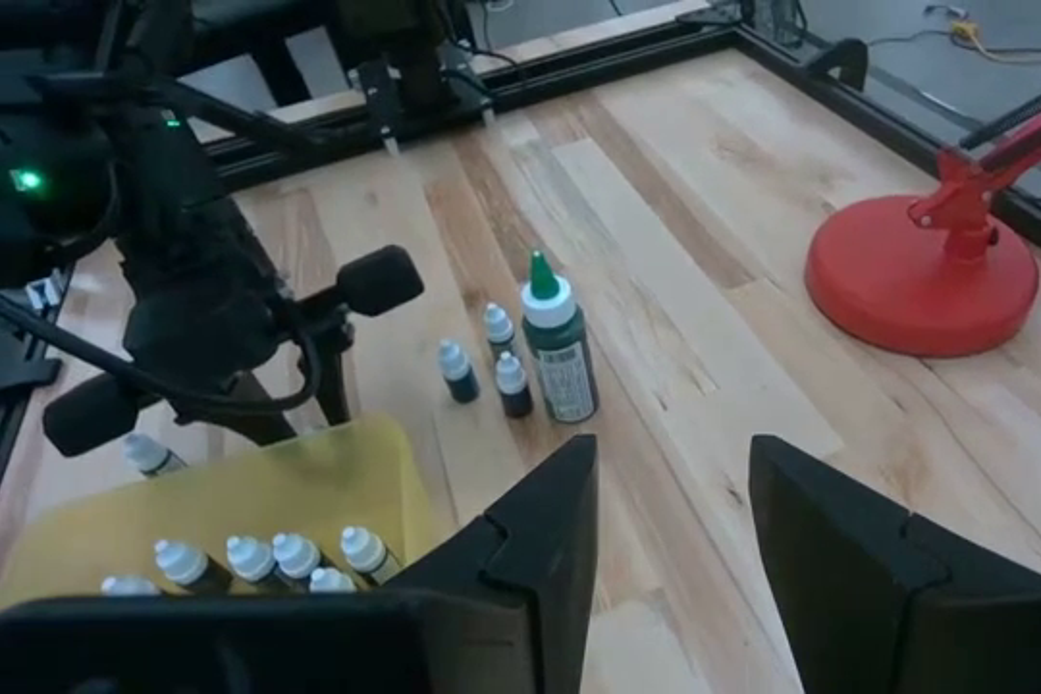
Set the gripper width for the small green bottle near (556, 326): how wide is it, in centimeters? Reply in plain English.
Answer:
Measured across, the small green bottle near (556, 326) comes to 3.3 cm.
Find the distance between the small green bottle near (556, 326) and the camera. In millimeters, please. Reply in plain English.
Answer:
The depth of the small green bottle near (556, 326) is 335 mm.
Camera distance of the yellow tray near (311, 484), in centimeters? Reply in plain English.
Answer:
In camera coordinates, the yellow tray near (311, 484) has a depth of 33.2 cm.
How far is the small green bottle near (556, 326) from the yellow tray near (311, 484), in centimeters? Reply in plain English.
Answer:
A straight line from the small green bottle near (556, 326) to the yellow tray near (311, 484) would be 15.5 cm long.
